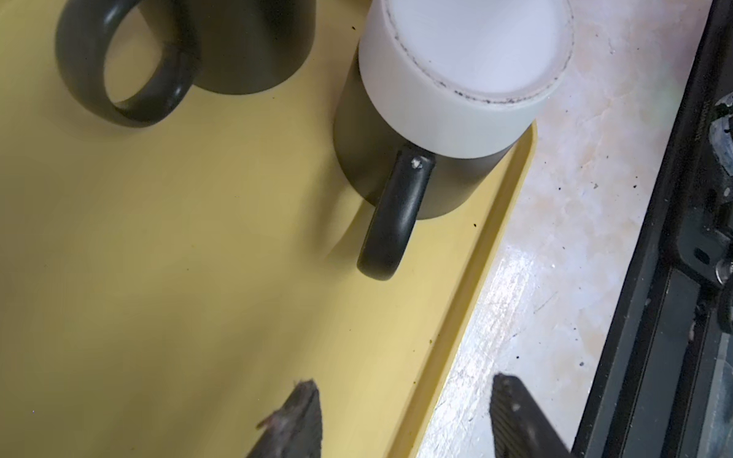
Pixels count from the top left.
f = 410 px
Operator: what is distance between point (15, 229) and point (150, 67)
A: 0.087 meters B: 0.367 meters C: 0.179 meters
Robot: A
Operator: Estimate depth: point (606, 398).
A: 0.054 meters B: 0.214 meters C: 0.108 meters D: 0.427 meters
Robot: B
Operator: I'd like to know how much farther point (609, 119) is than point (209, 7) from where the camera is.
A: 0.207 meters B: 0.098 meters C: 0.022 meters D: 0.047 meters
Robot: B
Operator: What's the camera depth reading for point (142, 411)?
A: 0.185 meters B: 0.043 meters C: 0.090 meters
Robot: A
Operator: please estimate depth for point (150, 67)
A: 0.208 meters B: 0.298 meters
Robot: A
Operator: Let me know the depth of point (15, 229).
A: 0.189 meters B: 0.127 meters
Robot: A
